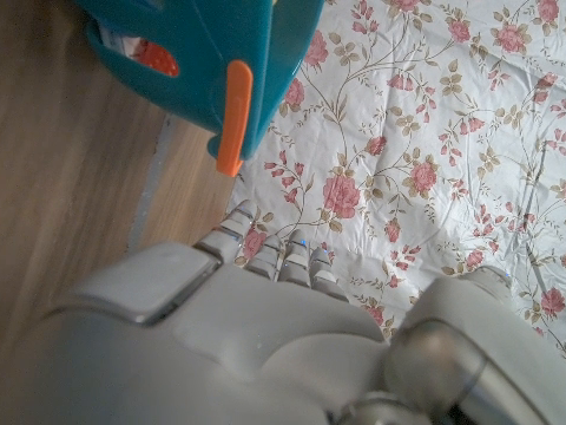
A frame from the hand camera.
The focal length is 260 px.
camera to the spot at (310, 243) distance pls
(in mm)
533 mm
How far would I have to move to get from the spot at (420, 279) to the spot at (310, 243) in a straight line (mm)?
252 mm
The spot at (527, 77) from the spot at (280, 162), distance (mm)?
561 mm
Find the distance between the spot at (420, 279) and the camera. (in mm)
528 mm
